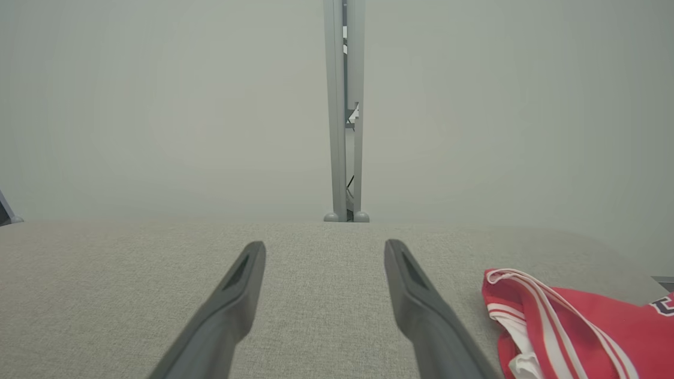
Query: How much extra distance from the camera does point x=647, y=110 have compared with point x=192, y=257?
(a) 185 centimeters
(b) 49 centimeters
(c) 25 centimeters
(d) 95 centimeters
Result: c
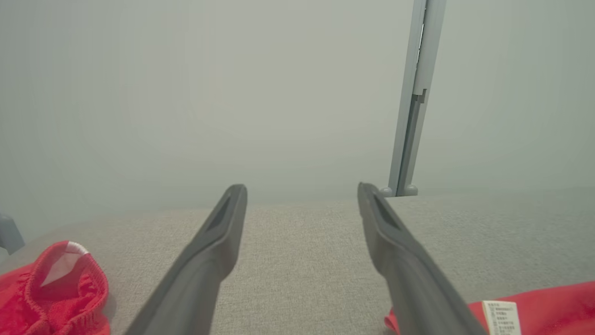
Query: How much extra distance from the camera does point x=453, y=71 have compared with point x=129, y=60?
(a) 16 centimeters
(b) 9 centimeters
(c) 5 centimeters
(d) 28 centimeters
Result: b
